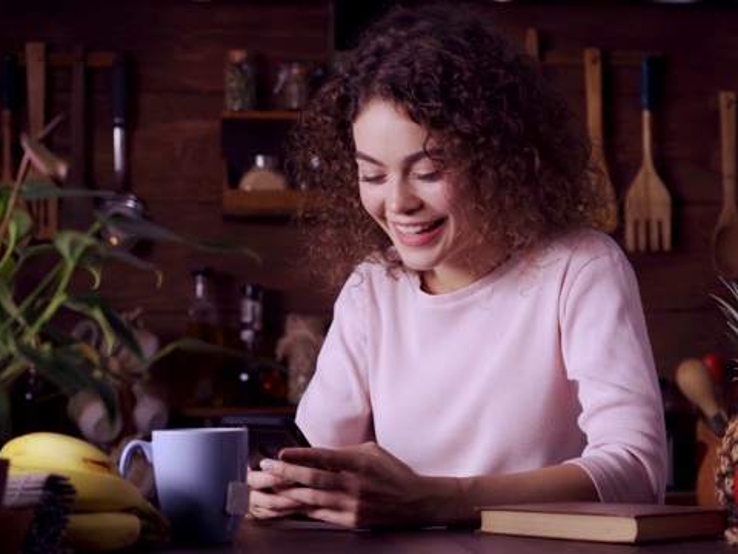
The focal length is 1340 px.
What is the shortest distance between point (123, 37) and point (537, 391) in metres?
1.86

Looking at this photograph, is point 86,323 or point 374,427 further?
point 86,323

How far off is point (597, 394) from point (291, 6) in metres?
1.92

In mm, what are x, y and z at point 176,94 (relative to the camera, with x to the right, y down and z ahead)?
(-473, -447, 3295)

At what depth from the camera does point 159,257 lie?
330cm

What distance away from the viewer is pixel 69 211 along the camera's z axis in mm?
3190

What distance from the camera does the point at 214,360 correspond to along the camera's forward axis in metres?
3.26

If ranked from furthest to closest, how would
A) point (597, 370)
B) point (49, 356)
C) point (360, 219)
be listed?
point (360, 219)
point (597, 370)
point (49, 356)

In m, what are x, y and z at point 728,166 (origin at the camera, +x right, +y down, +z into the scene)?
(0.90, -0.28, 3.37)

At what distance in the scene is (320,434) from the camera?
189cm

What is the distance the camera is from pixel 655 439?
1582mm

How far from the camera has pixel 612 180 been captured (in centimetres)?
323

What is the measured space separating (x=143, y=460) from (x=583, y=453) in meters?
1.53

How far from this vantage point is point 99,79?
3.28m

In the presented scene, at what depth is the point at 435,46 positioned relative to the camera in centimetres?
178

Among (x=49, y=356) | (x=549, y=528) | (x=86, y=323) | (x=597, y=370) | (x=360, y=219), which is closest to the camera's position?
(x=49, y=356)

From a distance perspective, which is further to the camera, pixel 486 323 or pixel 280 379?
pixel 280 379

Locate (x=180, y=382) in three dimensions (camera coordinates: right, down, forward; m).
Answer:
(-0.46, 0.26, 3.26)

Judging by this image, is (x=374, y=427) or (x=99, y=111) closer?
(x=374, y=427)

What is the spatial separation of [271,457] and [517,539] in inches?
15.3

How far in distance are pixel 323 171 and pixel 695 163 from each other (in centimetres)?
166

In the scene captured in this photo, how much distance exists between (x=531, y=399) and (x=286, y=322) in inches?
59.5

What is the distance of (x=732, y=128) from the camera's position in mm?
3374
